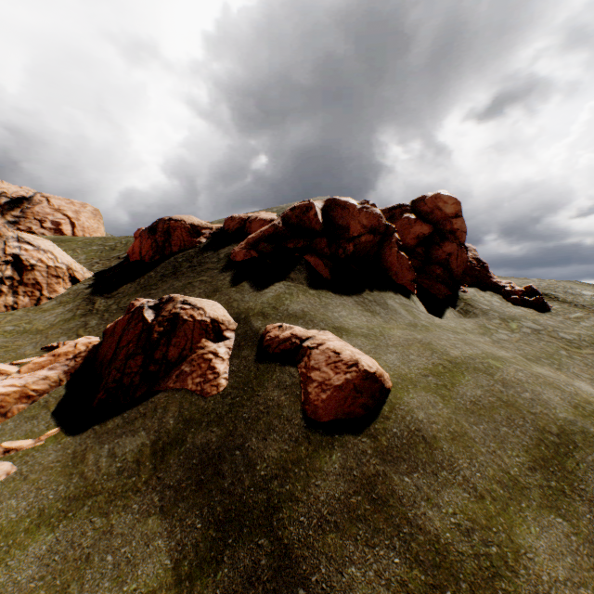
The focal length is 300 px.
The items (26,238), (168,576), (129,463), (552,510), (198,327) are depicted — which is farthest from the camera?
(26,238)

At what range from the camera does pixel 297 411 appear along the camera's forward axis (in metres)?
8.56

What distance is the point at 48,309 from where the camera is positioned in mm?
18453

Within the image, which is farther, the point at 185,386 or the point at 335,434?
the point at 185,386

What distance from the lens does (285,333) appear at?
11.1 meters

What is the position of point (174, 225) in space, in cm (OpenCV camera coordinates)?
(-946, -558, 2303)

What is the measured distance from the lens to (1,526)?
23.0 feet

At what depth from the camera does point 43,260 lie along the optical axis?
19969 millimetres

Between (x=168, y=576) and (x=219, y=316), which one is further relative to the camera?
(x=219, y=316)

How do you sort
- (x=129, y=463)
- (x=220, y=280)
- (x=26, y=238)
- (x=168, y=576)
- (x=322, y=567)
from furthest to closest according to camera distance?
(x=26, y=238) → (x=220, y=280) → (x=129, y=463) → (x=168, y=576) → (x=322, y=567)

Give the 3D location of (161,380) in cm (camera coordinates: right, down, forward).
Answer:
(-486, 302, 1070)

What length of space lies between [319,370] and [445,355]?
5.55m

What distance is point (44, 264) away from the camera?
19875mm

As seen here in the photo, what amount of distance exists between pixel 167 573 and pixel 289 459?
3229mm

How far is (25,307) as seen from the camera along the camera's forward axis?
1867 cm

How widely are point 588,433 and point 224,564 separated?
1072cm

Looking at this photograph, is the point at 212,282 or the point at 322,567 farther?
the point at 212,282

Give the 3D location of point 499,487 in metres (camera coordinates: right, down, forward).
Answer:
(4.87, 4.58, 7.14)

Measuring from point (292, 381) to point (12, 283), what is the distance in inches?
785

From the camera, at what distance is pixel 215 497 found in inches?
280

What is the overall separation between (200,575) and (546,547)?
283 inches

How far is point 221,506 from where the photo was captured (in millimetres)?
6922

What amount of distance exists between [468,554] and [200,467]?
6.27 metres
